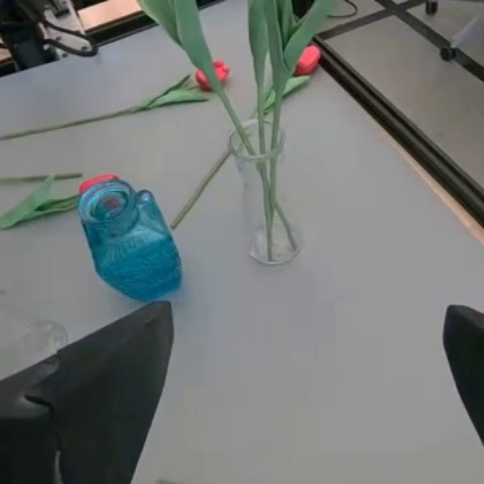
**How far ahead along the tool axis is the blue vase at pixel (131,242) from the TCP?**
9.0 in forward.

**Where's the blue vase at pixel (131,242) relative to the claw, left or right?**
Hmm, left.

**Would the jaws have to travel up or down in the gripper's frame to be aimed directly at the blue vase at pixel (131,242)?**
It's down.

